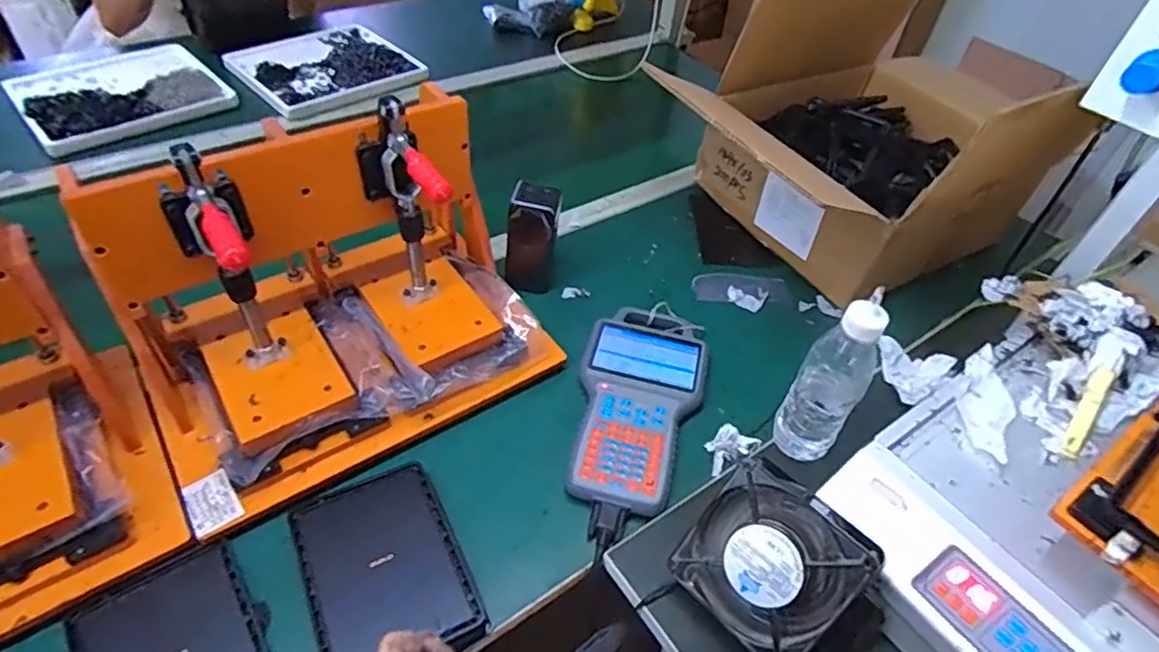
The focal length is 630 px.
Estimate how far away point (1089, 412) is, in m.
0.527
